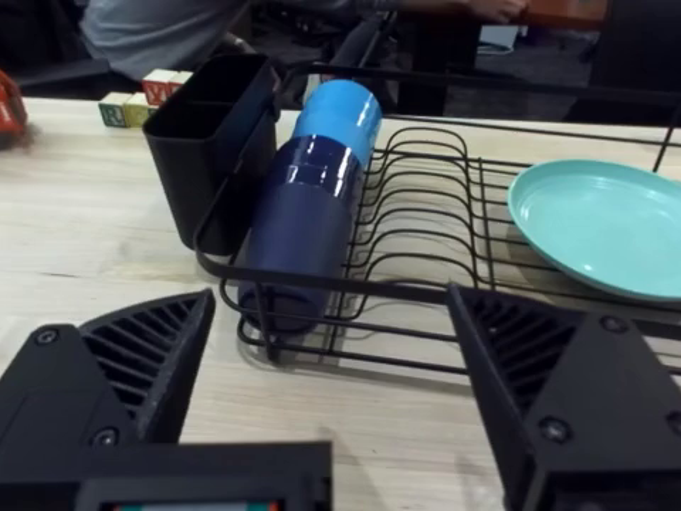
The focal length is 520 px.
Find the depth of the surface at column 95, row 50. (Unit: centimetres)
Somewhere near 127.2 centimetres.
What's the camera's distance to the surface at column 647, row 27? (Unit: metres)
Looks like 1.198 metres.
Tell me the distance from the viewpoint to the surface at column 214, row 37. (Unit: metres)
The depth is 1.319 metres.
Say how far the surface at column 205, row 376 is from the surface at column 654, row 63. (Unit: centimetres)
133.1 centimetres
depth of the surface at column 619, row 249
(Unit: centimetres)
Roughly 42.2 centimetres from the viewpoint.
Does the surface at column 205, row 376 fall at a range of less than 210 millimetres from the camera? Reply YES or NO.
NO
